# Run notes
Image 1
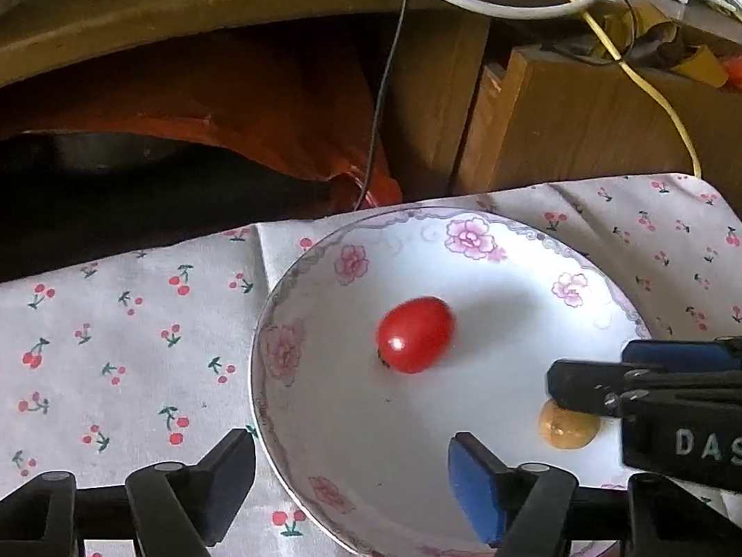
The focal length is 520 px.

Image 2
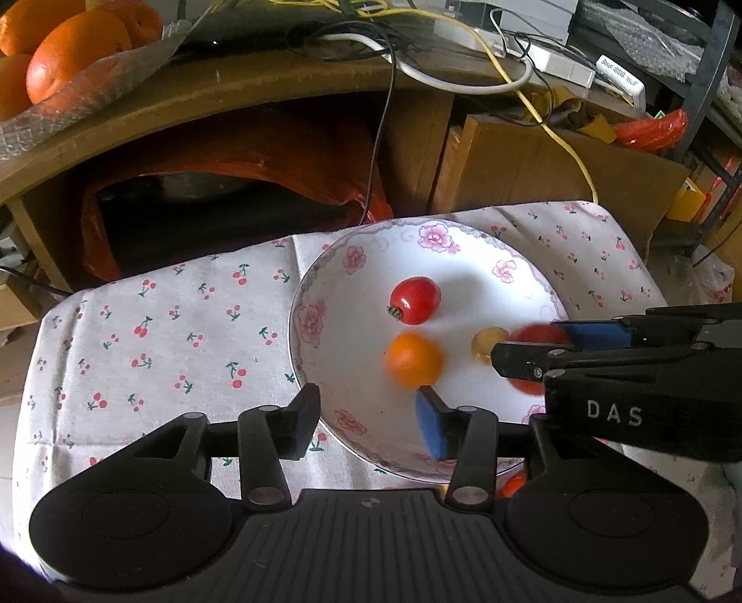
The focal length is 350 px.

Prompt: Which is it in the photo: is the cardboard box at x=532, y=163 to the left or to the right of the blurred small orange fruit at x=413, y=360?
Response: Right

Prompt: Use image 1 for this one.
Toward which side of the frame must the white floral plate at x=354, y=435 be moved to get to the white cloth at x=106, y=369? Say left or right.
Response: Left

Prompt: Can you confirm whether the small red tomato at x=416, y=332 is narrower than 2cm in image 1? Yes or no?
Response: No

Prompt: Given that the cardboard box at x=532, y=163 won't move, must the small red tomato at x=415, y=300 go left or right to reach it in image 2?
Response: Right

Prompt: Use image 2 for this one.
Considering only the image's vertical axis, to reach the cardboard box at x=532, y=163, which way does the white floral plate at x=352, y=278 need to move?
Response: Up

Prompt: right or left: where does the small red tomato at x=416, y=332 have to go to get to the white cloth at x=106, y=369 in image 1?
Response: Left

